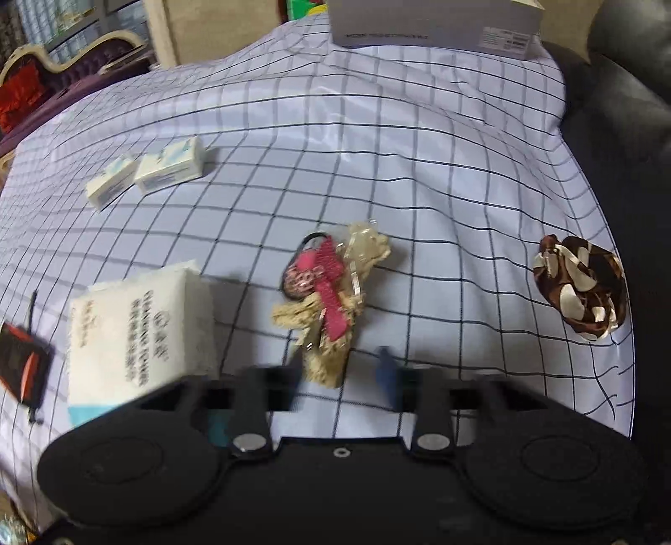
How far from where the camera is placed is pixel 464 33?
344 millimetres

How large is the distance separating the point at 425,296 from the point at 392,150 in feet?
0.552

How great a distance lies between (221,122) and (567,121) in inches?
20.27

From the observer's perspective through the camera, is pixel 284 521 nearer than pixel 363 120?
Yes

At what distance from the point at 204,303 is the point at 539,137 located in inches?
19.82

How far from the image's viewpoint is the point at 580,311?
22.1cm

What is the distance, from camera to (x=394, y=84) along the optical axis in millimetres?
360

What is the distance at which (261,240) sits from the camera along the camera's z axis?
24.6 centimetres

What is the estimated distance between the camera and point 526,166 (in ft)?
1.026

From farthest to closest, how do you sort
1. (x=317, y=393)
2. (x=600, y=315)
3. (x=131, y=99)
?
(x=131, y=99), (x=600, y=315), (x=317, y=393)

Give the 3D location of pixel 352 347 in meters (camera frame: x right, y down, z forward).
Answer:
(0.005, 0.046, 0.205)

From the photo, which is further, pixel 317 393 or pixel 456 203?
pixel 456 203

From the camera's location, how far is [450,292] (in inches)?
9.06

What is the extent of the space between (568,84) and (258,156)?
1.668ft

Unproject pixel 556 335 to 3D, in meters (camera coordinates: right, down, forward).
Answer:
(0.184, 0.050, 0.224)

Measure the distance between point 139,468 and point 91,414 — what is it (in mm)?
130

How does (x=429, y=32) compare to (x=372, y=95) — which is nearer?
(x=372, y=95)

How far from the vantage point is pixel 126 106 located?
1.210ft

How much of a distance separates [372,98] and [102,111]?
1.755ft

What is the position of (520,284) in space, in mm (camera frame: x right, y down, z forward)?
(154, 5, 244)

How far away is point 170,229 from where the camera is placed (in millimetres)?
250

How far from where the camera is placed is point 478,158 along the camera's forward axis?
29.2cm

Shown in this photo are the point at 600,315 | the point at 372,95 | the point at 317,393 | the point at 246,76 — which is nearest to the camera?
the point at 317,393
